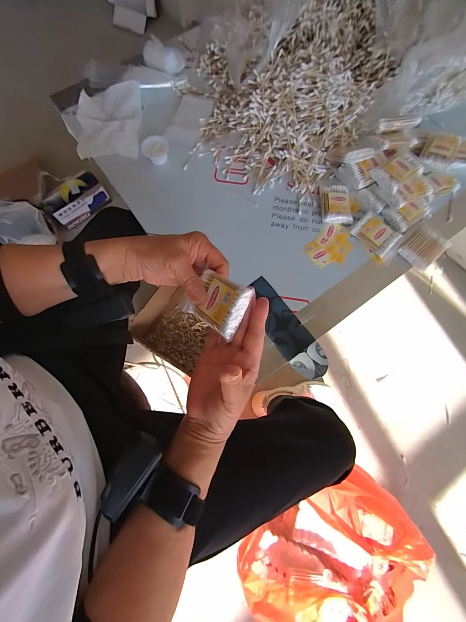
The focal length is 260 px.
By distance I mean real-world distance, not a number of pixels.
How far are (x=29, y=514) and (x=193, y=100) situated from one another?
2.332 ft

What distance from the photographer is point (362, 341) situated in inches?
35.01

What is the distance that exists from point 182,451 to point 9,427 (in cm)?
15.5

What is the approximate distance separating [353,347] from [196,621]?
0.888m

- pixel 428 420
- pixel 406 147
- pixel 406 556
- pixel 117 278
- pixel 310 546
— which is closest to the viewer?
pixel 117 278

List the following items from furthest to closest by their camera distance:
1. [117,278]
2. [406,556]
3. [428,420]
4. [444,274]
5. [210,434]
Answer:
[444,274], [428,420], [406,556], [117,278], [210,434]

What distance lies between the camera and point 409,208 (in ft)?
1.552

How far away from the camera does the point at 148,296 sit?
2.567 ft

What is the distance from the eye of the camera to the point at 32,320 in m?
0.306

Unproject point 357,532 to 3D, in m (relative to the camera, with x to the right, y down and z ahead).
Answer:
(0.199, 0.354, 0.414)

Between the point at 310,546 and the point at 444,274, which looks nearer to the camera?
the point at 310,546

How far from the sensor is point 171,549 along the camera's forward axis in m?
0.227

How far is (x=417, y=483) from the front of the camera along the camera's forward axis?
77.4cm

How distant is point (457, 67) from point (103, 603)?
2.927 feet

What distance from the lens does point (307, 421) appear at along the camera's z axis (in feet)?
1.250

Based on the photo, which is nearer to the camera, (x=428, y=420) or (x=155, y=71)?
(x=155, y=71)

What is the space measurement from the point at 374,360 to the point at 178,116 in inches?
35.28

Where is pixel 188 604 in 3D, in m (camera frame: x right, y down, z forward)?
(-0.123, 0.818, 0.720)

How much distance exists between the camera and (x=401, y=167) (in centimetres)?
46.6

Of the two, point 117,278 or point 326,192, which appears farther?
point 326,192

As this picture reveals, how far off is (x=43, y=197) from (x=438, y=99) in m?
1.197

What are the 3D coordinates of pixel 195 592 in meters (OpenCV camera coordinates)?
(-0.108, 0.802, 0.738)

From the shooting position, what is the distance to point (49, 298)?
292mm
